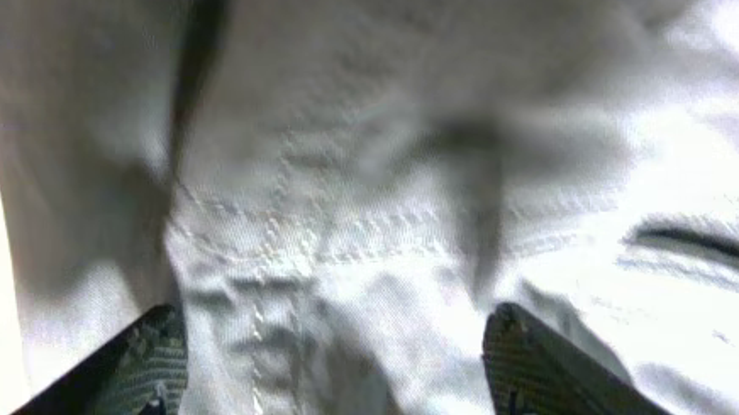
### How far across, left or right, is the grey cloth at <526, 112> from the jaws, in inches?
1.6 inches to the right

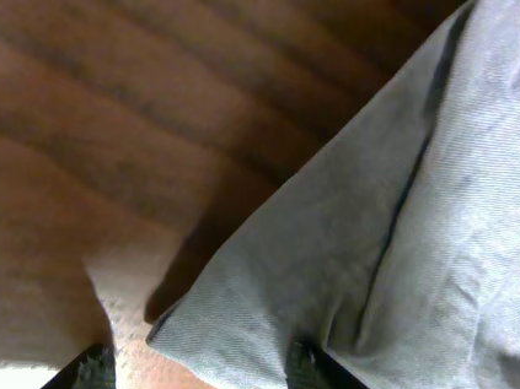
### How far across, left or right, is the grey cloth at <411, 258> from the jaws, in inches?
2.3 inches to the right

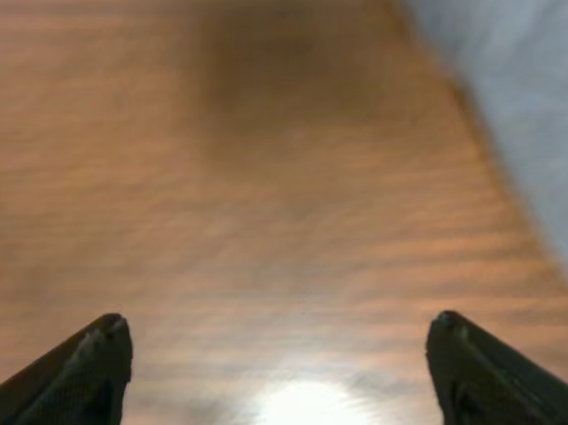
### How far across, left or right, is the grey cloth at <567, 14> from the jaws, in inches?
5.6 inches to the right

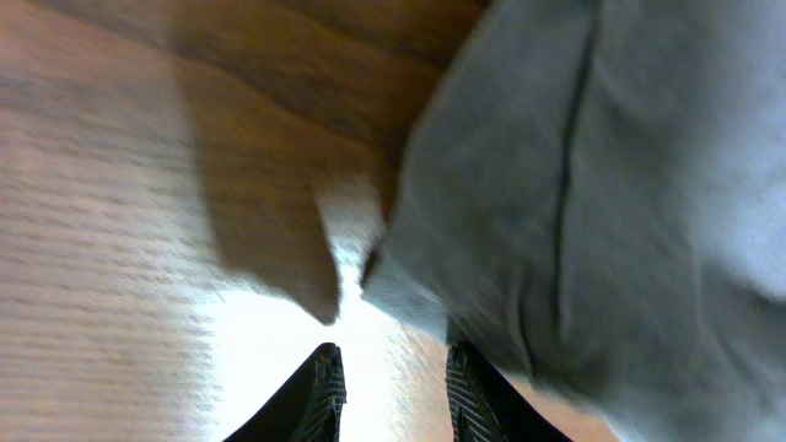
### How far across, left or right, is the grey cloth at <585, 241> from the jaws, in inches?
1.9 inches to the right

